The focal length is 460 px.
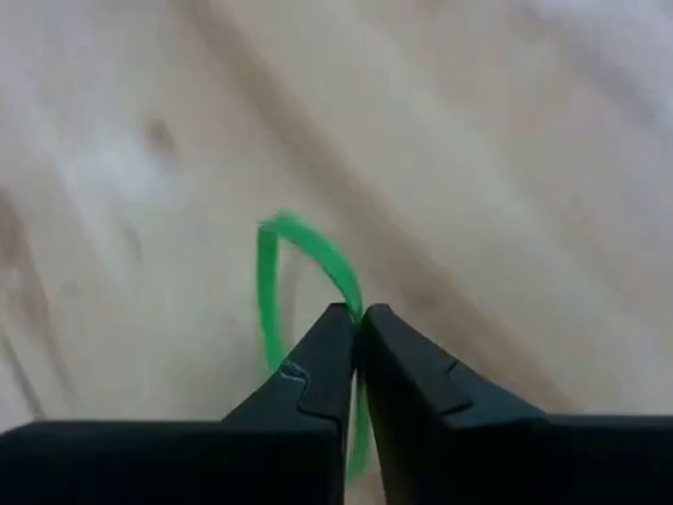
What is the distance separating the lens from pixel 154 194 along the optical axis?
164 mm

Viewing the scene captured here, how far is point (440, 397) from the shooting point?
0.211 ft

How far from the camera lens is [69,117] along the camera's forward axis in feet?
0.577

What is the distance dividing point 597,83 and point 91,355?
200mm

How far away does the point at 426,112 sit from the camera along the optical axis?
0.544 ft

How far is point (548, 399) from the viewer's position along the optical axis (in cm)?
13.7

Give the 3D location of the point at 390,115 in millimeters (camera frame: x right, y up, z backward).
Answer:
(20, 50, -166)

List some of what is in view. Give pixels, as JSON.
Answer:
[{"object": "green rubber band", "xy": [271, 274]}]

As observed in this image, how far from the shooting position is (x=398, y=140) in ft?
0.536

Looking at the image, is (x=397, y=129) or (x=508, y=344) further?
(x=397, y=129)

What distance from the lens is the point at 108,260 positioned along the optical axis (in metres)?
0.158

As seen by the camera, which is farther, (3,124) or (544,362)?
(3,124)

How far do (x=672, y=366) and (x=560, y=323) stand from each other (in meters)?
0.033

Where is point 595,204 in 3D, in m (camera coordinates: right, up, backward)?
(0.085, 0.016, -0.152)

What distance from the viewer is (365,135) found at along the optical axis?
0.165 m

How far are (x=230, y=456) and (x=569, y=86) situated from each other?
17.7 cm
